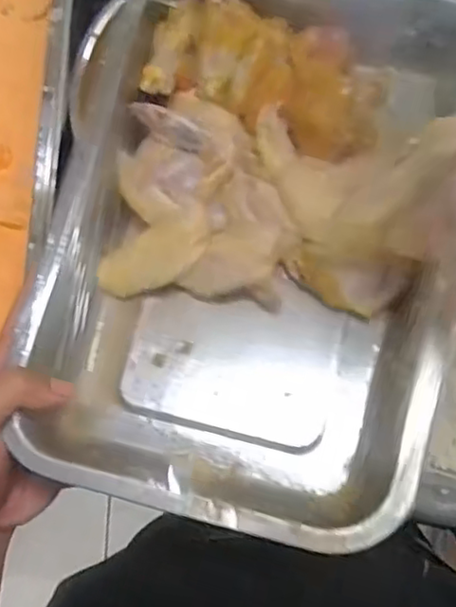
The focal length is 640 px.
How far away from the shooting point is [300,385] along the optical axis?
359 millimetres

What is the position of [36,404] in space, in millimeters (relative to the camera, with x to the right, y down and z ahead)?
(-96, 51, 312)

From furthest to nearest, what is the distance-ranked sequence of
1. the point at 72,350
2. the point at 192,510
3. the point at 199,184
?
the point at 199,184 > the point at 72,350 > the point at 192,510

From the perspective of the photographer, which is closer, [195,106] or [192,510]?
[192,510]

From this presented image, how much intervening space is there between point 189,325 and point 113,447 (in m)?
0.083

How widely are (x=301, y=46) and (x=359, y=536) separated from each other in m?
0.284

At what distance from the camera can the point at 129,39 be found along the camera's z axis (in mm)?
386

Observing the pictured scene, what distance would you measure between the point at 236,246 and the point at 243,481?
5.11 inches

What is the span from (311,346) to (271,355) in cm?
2.3

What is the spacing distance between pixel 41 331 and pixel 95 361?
1.68 inches

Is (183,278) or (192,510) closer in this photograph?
(192,510)

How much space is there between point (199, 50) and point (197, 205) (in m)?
0.097

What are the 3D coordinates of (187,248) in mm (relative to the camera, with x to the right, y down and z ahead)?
(-24, -31, 370)

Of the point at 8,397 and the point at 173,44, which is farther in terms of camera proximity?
the point at 173,44

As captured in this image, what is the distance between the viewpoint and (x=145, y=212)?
377 mm

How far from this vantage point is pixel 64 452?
1.123 ft

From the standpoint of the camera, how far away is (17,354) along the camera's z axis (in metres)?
0.329

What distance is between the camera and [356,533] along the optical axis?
28.5cm

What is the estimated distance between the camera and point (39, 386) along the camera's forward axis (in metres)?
0.315

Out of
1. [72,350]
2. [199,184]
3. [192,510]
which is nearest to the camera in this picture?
[192,510]

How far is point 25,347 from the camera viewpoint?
331 millimetres

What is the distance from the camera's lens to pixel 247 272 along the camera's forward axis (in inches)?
14.23

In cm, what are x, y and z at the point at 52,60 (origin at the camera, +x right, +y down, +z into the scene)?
(-13.1, -17.9, 49.2)
